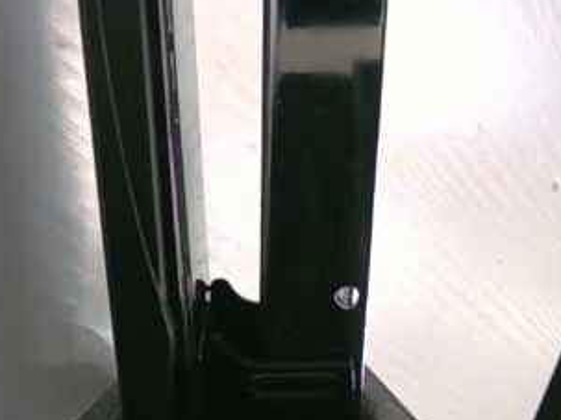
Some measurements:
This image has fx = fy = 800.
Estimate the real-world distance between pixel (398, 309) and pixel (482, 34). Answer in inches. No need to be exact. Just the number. 3
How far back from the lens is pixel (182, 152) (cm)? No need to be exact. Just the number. 9
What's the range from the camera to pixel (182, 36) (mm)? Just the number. 93
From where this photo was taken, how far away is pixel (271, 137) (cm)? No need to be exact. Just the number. 10
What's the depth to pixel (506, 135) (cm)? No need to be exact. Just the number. 24
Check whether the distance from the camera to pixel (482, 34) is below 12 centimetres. No
